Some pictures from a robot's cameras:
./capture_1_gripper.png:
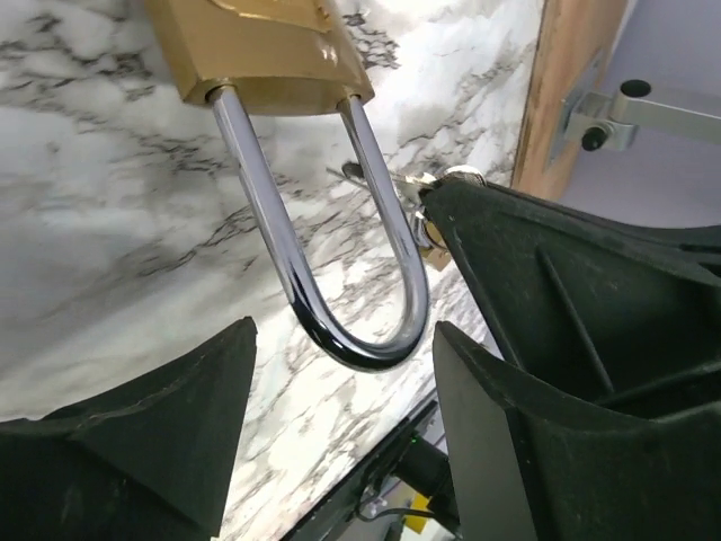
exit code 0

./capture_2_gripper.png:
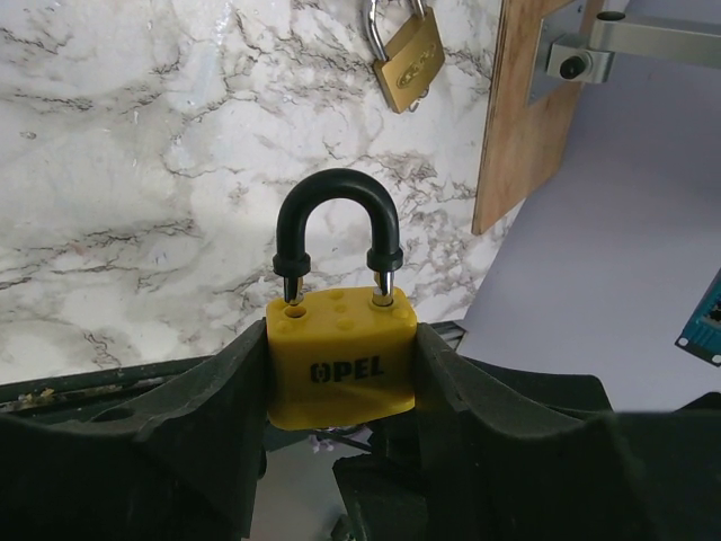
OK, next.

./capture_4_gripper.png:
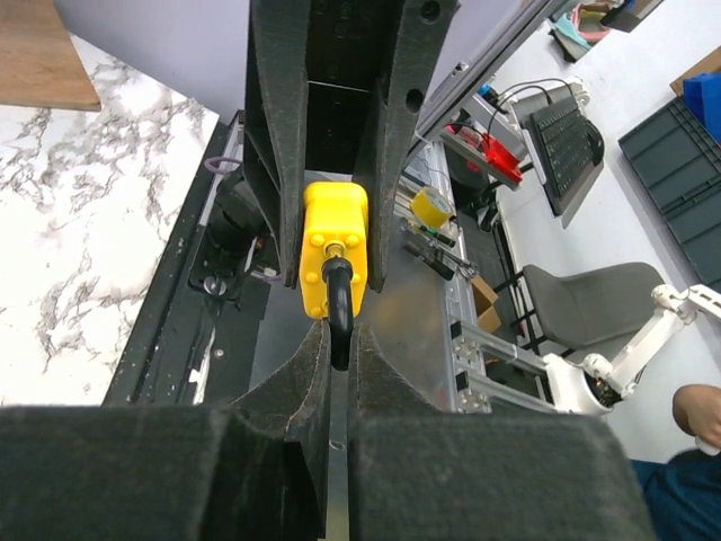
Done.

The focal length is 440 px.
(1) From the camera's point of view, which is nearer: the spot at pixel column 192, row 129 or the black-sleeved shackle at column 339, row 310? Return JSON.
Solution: {"result": "black-sleeved shackle at column 339, row 310"}
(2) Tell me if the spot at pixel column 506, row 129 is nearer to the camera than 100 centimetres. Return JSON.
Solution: {"result": true}
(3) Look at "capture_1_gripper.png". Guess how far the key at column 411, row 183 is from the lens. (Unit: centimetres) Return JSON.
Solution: {"result_cm": 13.4}
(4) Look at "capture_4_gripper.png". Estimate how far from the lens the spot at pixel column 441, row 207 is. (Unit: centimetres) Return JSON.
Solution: {"result_cm": 100.9}
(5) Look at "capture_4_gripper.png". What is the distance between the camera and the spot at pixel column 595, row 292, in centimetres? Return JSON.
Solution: {"result_cm": 221.7}
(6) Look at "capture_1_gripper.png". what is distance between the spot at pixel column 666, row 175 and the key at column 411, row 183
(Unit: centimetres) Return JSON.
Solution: {"result_cm": 65.7}
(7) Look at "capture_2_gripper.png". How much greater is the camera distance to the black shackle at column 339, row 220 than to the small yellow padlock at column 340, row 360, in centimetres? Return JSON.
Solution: {"result_cm": 28.2}
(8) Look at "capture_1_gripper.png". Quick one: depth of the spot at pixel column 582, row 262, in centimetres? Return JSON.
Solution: {"result_cm": 12.8}
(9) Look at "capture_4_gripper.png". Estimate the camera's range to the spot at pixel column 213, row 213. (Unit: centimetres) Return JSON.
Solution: {"result_cm": 64.3}
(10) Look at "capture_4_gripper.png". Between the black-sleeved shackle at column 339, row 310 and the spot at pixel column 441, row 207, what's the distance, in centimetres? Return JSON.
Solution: {"result_cm": 90.2}
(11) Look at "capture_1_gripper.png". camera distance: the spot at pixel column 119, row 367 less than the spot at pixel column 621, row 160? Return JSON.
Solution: {"result": true}
